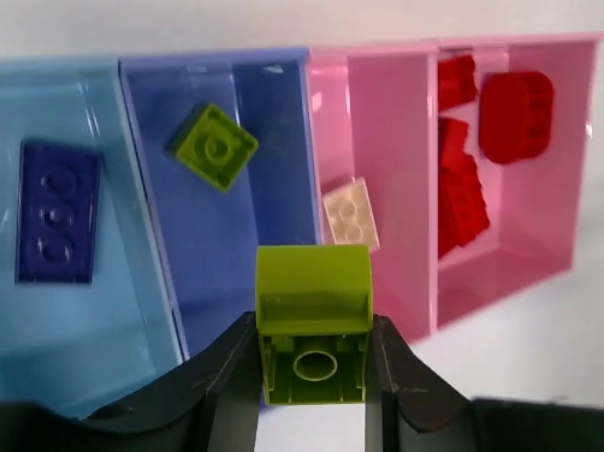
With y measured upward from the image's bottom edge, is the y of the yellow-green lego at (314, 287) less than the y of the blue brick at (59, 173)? Yes
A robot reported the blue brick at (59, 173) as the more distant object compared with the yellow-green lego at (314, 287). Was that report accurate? Yes
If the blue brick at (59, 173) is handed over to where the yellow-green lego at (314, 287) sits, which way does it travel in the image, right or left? Right
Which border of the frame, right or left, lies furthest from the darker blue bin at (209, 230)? Right
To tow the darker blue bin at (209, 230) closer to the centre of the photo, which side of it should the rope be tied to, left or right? Right
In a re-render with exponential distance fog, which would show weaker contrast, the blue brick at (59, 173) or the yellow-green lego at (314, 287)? The blue brick
